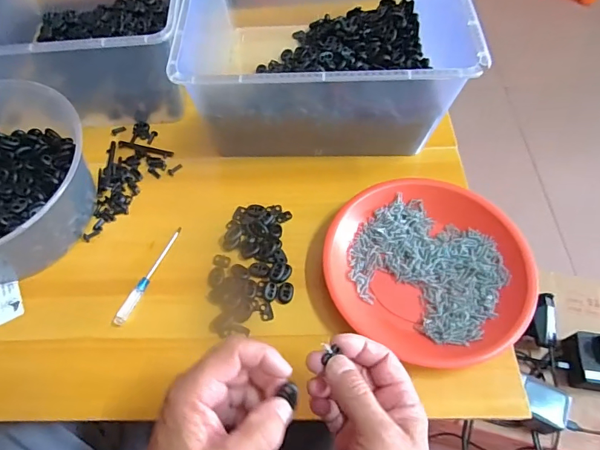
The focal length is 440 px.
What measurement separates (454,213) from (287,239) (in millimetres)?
179

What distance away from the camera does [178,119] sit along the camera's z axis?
573 mm

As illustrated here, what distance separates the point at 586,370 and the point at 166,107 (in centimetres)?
67.8

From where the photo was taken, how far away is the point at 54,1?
68.2 cm

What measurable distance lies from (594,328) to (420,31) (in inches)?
20.36

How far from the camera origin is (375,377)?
338 mm

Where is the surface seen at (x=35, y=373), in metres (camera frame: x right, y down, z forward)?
(-0.258, 0.145, 0.405)

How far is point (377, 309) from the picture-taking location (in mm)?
437

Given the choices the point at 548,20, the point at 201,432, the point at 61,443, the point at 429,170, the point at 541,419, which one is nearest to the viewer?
the point at 201,432

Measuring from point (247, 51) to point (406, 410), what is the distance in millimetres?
520

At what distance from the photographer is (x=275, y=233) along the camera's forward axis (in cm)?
47.2

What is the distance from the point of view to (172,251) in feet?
1.55

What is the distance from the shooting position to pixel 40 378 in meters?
0.40

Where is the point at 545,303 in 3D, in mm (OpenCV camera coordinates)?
(356, 115, 670)

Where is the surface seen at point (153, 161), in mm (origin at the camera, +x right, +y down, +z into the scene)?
(-182, -79, 530)

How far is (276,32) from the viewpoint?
65.0 cm

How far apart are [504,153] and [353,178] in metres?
0.73

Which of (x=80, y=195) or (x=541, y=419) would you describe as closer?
(x=80, y=195)

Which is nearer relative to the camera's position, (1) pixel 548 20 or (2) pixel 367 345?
(2) pixel 367 345

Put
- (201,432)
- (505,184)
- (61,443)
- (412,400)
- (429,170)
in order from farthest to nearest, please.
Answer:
1. (505,184)
2. (429,170)
3. (61,443)
4. (412,400)
5. (201,432)

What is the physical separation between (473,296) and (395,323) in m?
0.08

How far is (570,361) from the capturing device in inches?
25.67

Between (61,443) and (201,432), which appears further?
(61,443)
